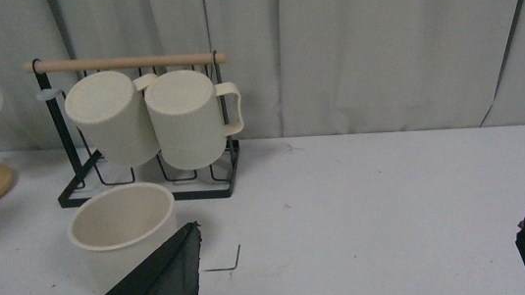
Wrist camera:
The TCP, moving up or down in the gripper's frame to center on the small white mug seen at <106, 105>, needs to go 11.3 cm down.
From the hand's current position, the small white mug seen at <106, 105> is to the left.
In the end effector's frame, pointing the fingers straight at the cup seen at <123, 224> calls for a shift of 21.1 cm left and 22.0 cm down.
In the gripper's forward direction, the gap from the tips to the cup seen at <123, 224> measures 23.6 cm.
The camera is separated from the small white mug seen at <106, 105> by 42.4 cm.
